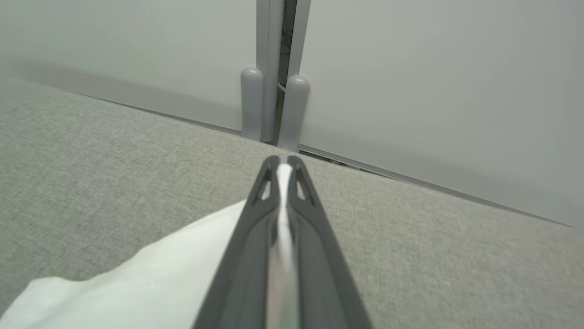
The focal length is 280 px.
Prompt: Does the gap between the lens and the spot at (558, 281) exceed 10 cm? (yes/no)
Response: yes

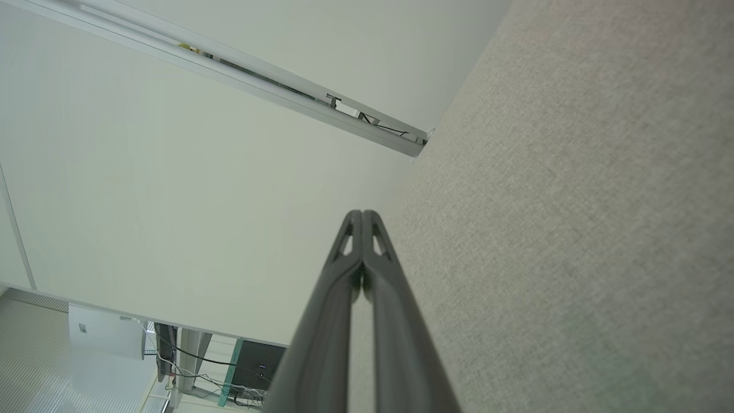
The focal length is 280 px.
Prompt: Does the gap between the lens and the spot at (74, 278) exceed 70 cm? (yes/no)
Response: yes

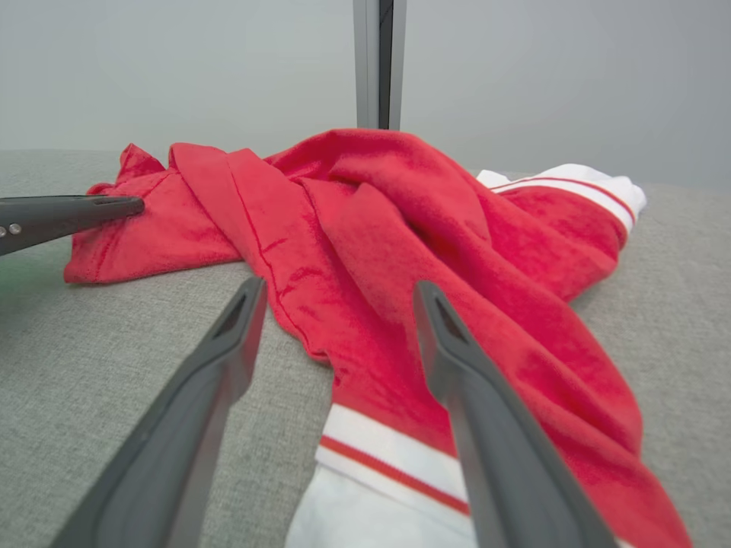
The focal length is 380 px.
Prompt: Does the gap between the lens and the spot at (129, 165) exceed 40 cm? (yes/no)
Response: no

